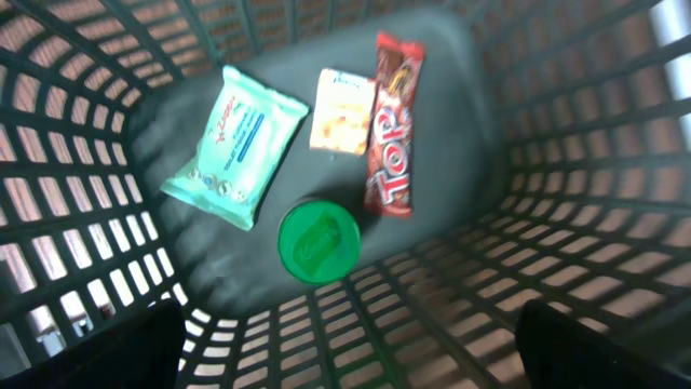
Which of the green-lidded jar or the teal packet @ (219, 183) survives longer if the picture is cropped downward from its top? The green-lidded jar.
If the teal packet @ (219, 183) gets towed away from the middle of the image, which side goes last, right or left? Right.
